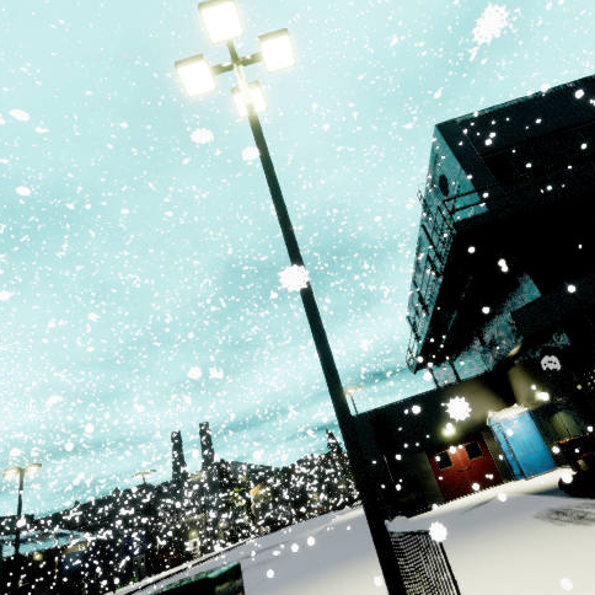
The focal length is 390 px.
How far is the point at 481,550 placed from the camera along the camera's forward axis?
779 cm

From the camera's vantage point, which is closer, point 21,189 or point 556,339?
point 21,189

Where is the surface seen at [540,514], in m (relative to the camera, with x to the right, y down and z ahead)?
(5.79, 5.14, 9.09)

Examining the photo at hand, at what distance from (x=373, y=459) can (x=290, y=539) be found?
717 inches

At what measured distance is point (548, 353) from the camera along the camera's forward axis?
14.8 meters

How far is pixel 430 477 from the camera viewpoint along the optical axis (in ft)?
62.7

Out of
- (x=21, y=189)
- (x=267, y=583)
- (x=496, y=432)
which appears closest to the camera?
(x=21, y=189)

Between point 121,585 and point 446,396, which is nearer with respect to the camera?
point 446,396

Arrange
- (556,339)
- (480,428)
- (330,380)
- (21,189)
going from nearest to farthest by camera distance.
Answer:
(330,380)
(21,189)
(556,339)
(480,428)

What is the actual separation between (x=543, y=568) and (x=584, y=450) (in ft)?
32.3

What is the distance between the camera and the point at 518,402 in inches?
756

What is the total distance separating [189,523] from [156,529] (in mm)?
4392

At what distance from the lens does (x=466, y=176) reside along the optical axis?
16.3m

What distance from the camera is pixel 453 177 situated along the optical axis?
18.2 m

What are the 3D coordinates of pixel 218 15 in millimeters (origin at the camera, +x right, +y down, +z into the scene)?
(-1462, -5309, 7345)

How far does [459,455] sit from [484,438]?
1.56m

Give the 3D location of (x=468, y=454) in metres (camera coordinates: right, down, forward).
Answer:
(8.61, 7.79, 19.26)

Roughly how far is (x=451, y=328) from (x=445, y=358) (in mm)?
7021

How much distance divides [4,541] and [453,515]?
4923 cm

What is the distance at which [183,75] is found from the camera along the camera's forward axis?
8199 millimetres

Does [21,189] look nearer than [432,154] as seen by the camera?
Yes

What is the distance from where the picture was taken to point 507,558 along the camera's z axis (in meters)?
6.63

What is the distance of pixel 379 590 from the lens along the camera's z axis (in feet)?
22.5
